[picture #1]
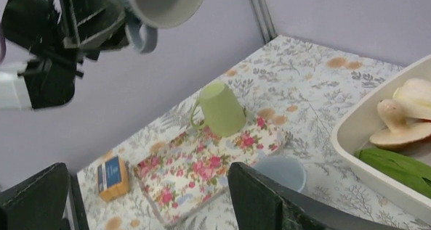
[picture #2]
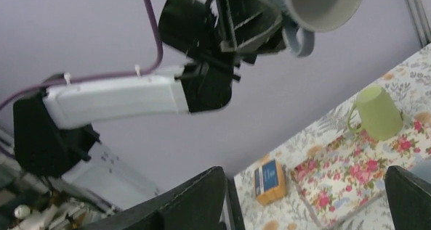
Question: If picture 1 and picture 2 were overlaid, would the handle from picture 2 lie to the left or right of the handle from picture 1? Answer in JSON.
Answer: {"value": "right"}

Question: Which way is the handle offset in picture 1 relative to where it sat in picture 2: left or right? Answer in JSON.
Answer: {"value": "left"}

